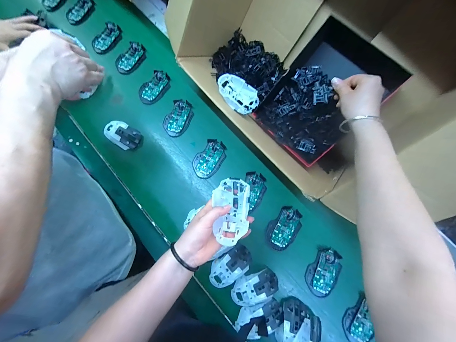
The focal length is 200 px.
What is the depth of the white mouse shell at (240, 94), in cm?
51.4
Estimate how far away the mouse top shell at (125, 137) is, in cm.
58.9
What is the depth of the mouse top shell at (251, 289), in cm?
48.7
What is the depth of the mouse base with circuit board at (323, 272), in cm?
50.7
